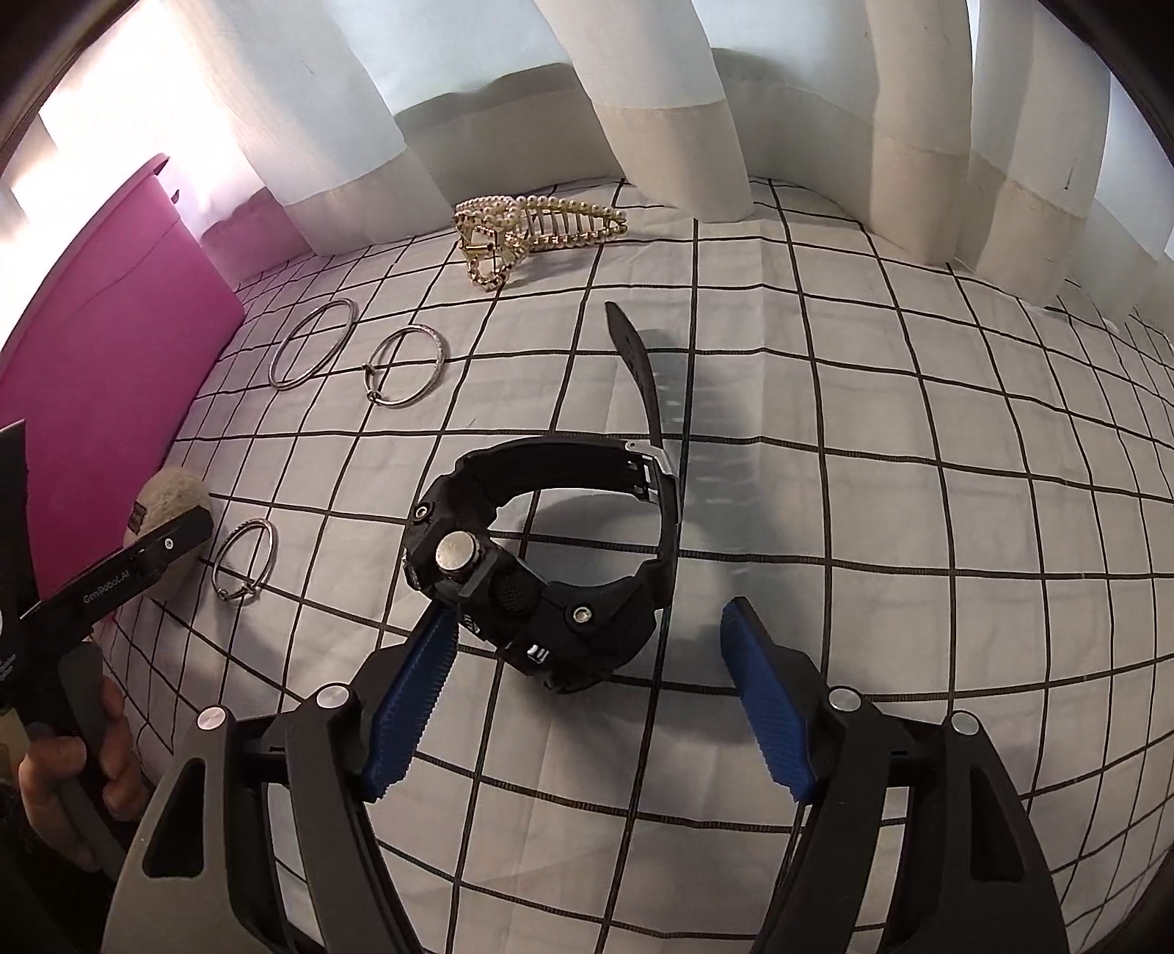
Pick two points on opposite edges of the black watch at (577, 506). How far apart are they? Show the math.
Real span ≈ 6.1 cm
Edges: (510, 441), (671, 597)
Apparent span = √((671 − 510)² + (597 − 441)²) = 224 px
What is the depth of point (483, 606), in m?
0.094
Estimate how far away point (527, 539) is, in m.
0.145
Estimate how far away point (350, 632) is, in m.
0.146
